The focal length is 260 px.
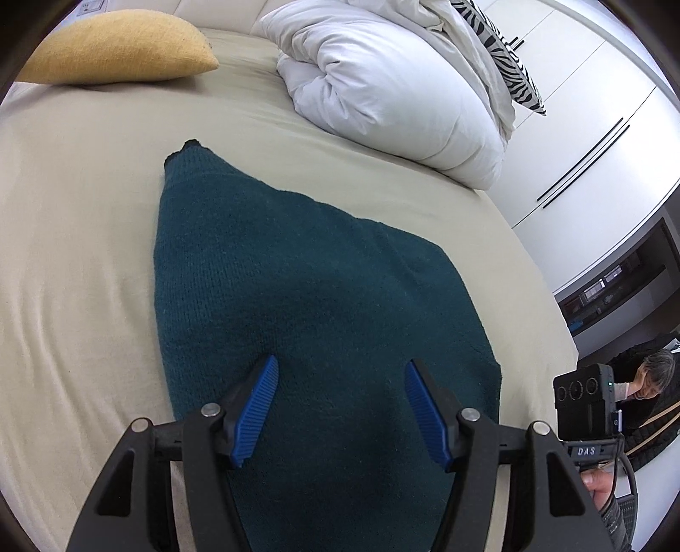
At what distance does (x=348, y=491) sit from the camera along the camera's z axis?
0.094 m

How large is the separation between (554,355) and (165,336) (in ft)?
2.090

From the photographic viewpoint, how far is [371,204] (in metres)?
0.272

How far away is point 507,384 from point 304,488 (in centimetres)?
26.7

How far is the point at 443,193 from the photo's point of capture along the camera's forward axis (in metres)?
0.456

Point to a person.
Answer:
[655,382]

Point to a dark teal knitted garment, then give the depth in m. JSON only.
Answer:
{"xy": [306, 276], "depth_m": 0.136}

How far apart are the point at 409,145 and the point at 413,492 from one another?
457 mm

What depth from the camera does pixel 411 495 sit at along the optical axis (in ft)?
0.333

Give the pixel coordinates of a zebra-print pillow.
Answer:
(506, 55)

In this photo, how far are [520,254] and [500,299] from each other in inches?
16.29

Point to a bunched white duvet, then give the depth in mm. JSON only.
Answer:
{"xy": [383, 85], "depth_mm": 272}

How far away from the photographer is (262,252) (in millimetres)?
131

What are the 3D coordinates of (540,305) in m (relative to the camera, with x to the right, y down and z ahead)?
(0.476, 0.044, 0.486)

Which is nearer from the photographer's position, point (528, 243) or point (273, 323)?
point (273, 323)

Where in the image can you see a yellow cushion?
(123, 47)

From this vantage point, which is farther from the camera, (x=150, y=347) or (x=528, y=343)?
(x=528, y=343)

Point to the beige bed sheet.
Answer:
(85, 255)

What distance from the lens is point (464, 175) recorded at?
0.533m

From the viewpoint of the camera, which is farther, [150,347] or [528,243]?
[528,243]

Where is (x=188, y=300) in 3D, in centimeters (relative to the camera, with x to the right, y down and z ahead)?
(-7.0, 0.6, 10.4)

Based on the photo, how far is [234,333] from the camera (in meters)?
0.106

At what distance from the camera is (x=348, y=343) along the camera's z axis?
0.440 ft
